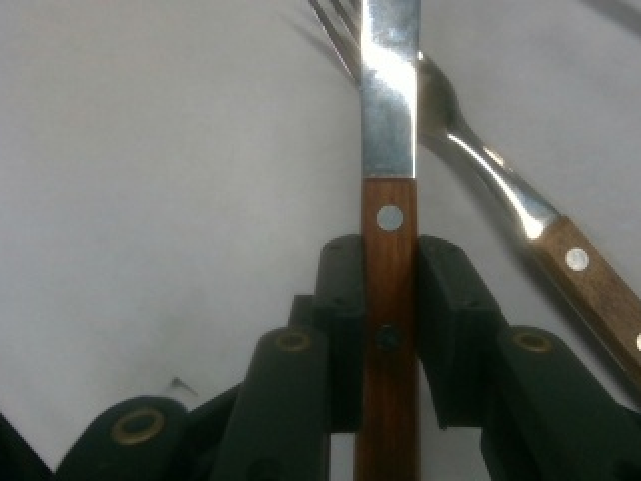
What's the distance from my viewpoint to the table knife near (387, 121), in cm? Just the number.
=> 9.1
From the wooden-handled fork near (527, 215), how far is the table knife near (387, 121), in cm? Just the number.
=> 6.0
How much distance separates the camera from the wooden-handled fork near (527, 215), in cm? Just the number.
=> 12.4
